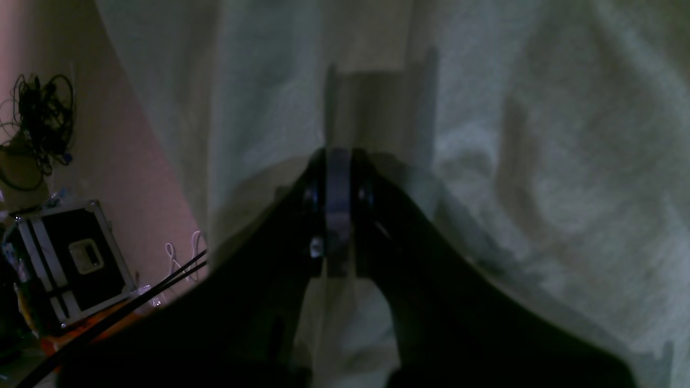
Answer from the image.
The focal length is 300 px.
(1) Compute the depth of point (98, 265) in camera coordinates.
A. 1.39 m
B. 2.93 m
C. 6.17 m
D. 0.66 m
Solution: A
